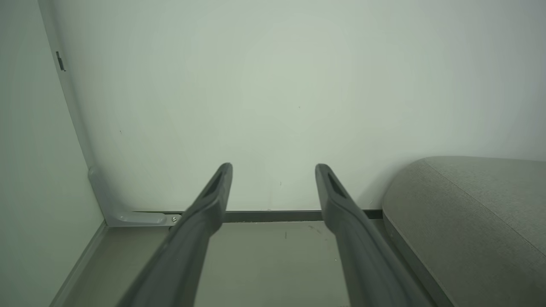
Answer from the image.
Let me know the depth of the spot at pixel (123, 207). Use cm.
Close to 62.2 cm.
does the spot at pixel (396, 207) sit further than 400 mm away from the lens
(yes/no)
yes
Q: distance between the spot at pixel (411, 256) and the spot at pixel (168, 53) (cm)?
83.0 cm
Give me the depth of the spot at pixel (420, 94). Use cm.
I'd estimate 57.2 cm.
